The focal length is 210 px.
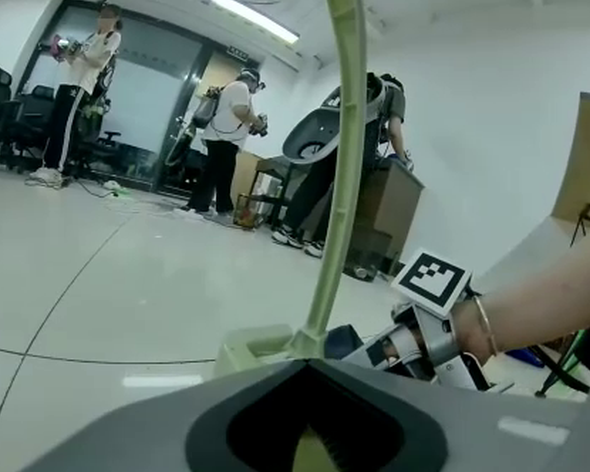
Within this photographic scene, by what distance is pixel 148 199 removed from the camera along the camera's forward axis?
5.664ft

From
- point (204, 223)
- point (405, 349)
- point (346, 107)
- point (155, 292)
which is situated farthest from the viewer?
point (204, 223)

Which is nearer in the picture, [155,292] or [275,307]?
[155,292]

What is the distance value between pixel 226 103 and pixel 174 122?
1678 mm

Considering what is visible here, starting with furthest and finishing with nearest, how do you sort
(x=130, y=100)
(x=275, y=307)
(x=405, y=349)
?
(x=130, y=100)
(x=275, y=307)
(x=405, y=349)

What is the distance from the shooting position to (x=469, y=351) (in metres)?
0.146

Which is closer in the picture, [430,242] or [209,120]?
[430,242]

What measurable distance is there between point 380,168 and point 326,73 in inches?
100.65

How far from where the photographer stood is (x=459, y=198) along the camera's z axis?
1.255 m

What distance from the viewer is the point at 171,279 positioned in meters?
0.404

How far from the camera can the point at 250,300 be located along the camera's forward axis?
1.410 feet

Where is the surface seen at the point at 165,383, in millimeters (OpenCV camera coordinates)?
(-131, 143, 165)

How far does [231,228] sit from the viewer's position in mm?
1464

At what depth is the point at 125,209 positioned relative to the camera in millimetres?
974

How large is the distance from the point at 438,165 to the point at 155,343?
73.12 inches

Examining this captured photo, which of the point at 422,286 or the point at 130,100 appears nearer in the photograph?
the point at 422,286

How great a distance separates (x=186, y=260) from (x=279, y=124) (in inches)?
130.67

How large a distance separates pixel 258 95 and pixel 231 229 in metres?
2.735

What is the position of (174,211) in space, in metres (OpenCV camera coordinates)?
(-0.856, -0.189, 1.419)

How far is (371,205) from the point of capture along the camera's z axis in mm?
1315

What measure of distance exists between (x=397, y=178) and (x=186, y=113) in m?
3.043

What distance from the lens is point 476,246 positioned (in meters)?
1.114

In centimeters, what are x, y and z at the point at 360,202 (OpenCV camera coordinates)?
(43.2, -22.6, 138.9)
